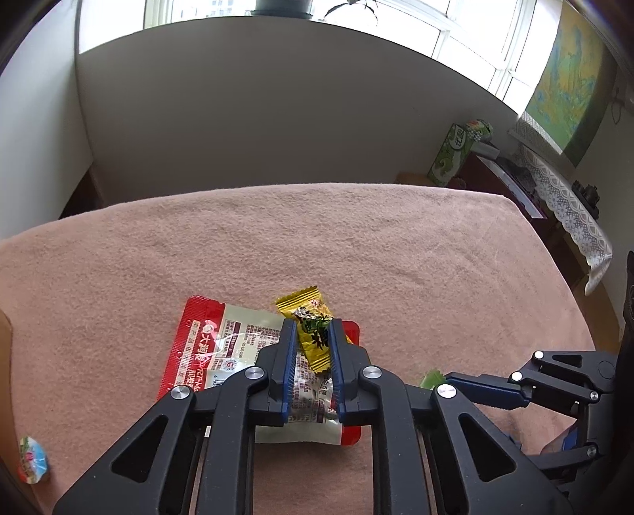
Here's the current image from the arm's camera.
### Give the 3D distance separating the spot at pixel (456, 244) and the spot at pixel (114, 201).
~80.9cm.

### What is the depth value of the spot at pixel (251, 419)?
~6.6cm.

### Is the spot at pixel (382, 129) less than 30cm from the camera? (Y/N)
N.

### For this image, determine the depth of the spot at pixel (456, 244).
~20.8cm.

